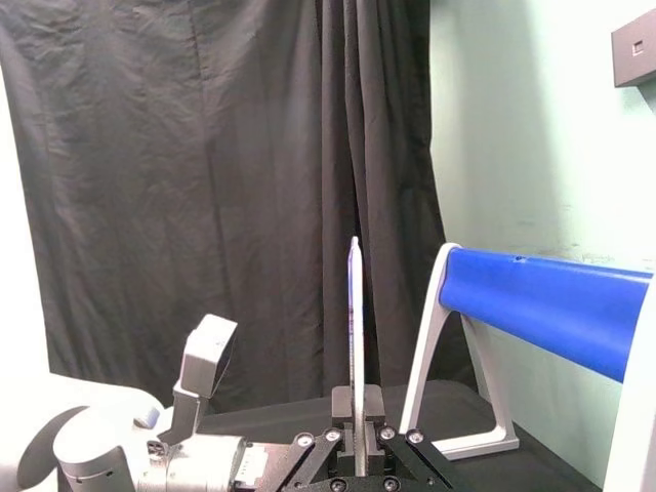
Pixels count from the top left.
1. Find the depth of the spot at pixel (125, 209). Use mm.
That's 1276 mm.
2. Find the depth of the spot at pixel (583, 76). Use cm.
I'd estimate 71.2 cm.
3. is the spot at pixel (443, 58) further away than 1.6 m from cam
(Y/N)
N
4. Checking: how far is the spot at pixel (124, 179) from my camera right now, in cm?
Roughly 126.8 cm from the viewpoint.
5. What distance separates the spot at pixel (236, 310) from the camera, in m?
Somewhere near 1.229 m.
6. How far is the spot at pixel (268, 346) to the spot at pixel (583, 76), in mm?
Estimated: 1008 mm.
